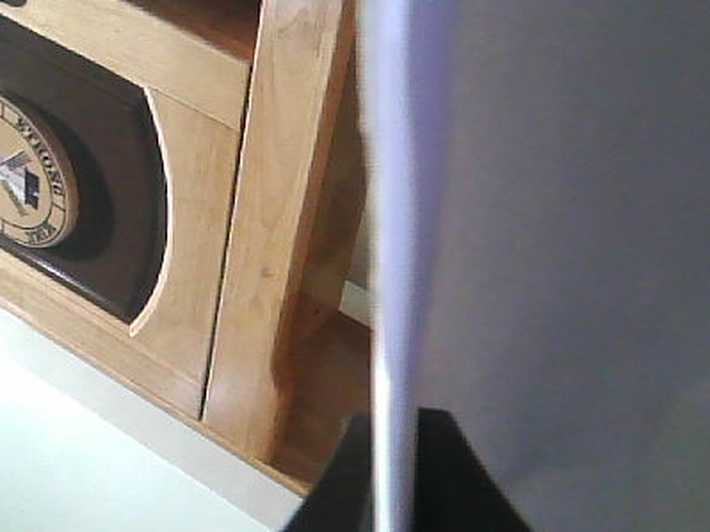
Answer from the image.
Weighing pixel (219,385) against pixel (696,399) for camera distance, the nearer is pixel (696,399).
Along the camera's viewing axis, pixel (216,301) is 69.8 cm out.
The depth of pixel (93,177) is 68.3 cm.
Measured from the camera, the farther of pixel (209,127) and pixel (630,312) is pixel (209,127).
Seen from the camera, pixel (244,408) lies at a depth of 76.4 cm.
